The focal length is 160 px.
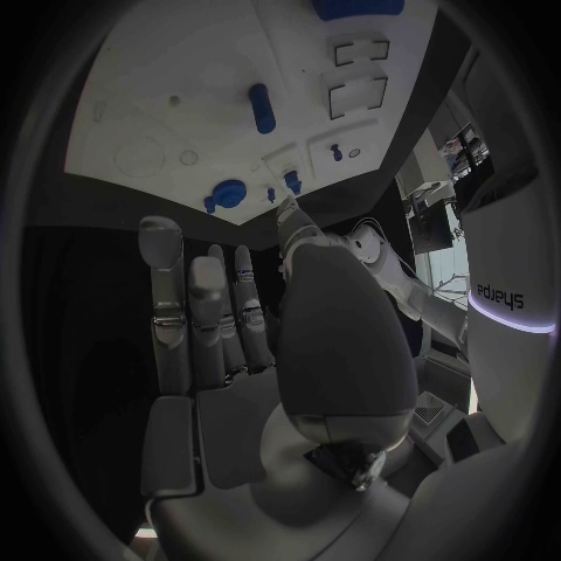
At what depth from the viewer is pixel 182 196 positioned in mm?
214

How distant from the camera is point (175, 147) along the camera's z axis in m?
0.132

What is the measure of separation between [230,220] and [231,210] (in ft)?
0.131

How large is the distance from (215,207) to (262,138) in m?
0.166

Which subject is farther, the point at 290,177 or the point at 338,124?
the point at 290,177

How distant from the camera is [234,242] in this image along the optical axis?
0.528m

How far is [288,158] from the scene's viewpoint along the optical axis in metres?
0.215

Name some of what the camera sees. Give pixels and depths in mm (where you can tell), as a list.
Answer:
- knob (228,193): 236 mm
- board (152,95)

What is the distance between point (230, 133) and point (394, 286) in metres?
0.610

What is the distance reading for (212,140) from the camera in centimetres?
13.8

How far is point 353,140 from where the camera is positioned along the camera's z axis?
0.191 metres

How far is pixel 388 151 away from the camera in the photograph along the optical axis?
0.231 meters

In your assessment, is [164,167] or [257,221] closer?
[164,167]

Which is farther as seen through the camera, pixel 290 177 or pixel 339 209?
pixel 339 209

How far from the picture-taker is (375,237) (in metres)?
0.416

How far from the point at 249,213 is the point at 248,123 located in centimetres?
23.3

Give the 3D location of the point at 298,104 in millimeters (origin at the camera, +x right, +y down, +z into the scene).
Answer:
(24, -156, 132)

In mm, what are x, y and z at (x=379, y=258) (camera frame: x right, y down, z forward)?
(331, -54, 446)
